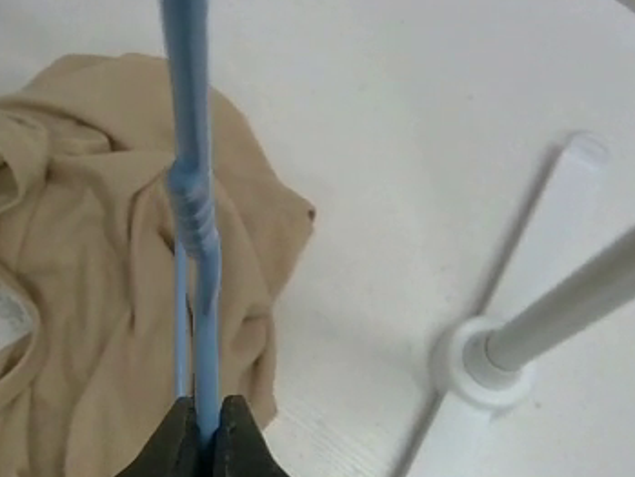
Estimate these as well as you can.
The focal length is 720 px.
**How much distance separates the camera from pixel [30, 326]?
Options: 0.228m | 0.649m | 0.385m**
0.385m

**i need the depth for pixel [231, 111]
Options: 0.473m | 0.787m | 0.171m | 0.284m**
0.473m

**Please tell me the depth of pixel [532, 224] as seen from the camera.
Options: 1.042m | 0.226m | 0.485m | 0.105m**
0.485m

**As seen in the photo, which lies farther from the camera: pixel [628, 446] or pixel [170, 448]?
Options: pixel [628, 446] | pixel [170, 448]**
pixel [628, 446]

